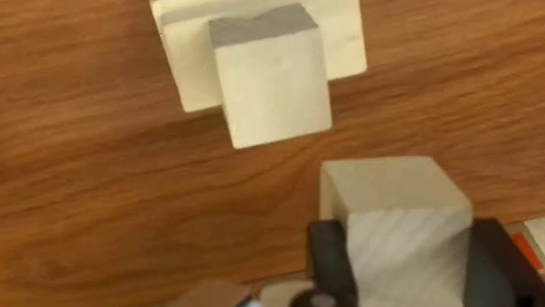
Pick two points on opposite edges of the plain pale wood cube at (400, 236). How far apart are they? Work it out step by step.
Actual size ≈ 2.8 cm
Edges: (346, 240), (468, 233)
Size in pixels = √((468 - 346)² + (240 - 233)²) = 122 px
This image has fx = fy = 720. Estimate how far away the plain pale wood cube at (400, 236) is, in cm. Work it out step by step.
Distance from the camera = focal length · actual size / size in pixels = 720 · 2.8 / 122 = 16.5 cm
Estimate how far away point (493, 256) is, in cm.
15.0
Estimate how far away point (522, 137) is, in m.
0.301
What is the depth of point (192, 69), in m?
0.219
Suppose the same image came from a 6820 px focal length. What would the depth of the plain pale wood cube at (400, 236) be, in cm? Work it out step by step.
Distance from the camera = focal length · actual size / size in pixels = 6820 · 2.8 / 122 = 156.5 cm
